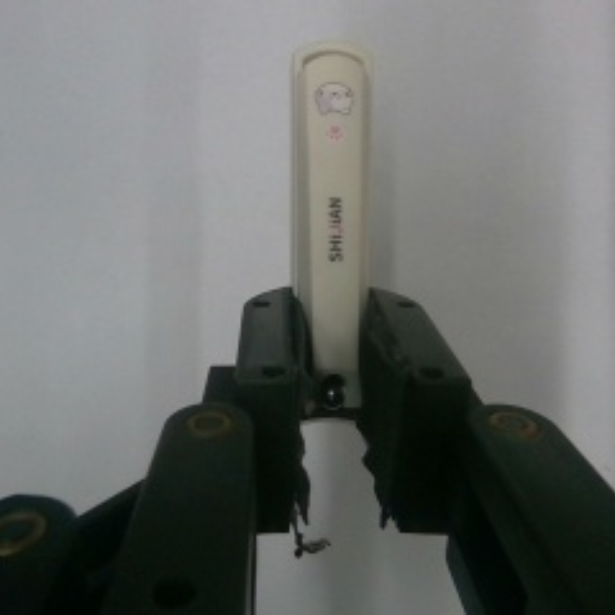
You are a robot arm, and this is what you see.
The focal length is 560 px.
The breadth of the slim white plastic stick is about 0.011 m.
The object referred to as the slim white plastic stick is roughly 0.059 m long.
